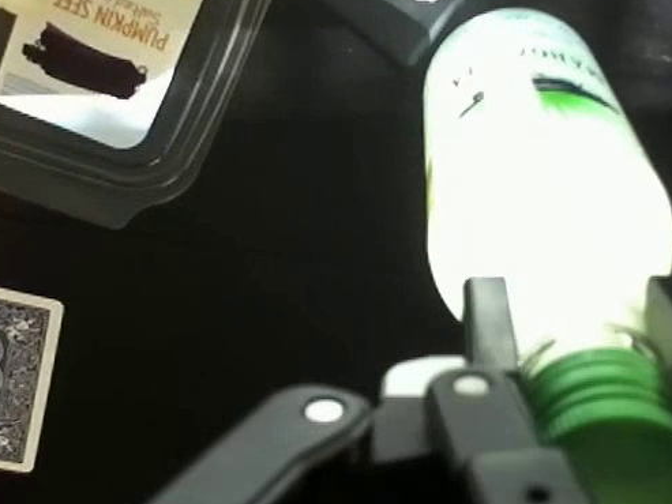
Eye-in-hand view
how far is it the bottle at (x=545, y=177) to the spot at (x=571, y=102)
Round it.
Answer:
3 cm
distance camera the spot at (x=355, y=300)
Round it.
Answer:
40 cm
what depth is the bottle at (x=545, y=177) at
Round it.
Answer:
19 cm
